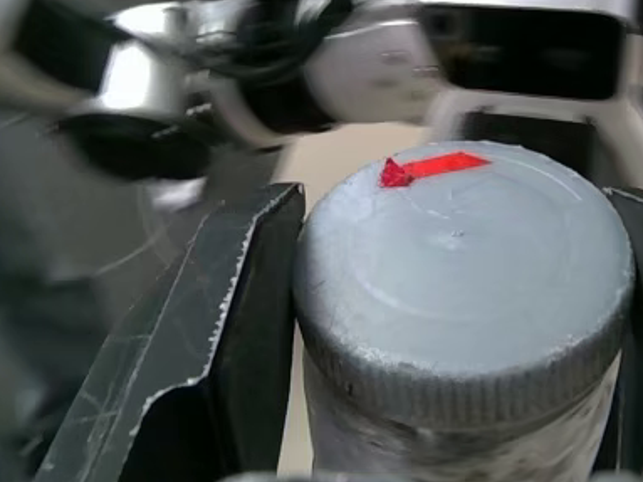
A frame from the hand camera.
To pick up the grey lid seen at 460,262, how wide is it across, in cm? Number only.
4.2

